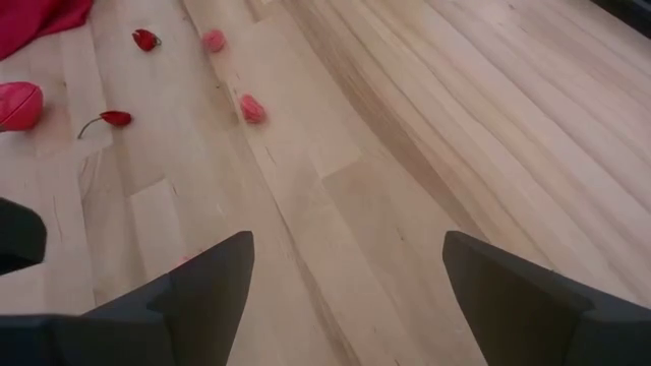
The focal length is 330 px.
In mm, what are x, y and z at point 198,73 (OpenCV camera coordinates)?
(-149, -133, 394)

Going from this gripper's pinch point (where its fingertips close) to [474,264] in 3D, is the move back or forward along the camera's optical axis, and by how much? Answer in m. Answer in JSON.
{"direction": "back", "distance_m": 0.020}

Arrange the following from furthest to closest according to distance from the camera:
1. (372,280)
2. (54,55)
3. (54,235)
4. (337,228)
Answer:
(54,55) > (54,235) > (337,228) > (372,280)

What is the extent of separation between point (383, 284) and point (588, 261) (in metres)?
0.151

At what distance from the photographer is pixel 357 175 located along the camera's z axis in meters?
0.302

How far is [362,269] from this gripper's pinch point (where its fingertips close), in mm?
166

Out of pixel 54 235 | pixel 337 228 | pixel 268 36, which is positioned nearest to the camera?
pixel 337 228

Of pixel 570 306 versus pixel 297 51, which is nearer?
pixel 570 306

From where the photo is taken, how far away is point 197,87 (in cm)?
38.3

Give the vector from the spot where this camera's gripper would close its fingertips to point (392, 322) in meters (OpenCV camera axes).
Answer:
(0.041, 0.085, 0.137)

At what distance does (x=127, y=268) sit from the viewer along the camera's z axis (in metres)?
0.300

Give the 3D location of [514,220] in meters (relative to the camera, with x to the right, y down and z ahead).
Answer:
(0.153, 0.028, 0.262)

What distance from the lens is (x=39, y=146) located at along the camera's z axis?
38.6 centimetres

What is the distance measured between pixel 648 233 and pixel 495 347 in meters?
0.255

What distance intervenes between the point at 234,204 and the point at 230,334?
232mm

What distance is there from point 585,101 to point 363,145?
8.02 inches

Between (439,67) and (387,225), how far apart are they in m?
0.179

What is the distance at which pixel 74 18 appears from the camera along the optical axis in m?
0.475

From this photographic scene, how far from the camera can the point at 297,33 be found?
39.5 cm

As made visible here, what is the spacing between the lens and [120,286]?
29.4 centimetres

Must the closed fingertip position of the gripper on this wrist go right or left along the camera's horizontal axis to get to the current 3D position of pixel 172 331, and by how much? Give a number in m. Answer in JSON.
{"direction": "left", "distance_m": 0.037}

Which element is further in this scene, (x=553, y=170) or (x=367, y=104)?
(x=367, y=104)

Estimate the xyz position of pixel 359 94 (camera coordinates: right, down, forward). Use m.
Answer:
(0.038, -0.094, 0.341)

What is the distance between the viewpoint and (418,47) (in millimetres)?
355

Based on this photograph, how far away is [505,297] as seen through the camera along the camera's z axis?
77mm

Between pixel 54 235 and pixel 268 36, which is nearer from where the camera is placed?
pixel 54 235

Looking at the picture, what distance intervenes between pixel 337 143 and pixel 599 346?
0.903ft
